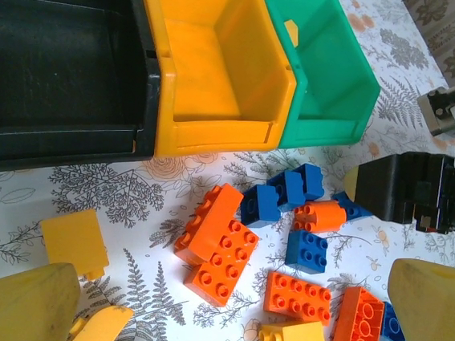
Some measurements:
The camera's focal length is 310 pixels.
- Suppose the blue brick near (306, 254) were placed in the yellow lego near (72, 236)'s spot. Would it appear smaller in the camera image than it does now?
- No.
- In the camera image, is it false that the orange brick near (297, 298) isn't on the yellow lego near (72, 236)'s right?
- Yes.
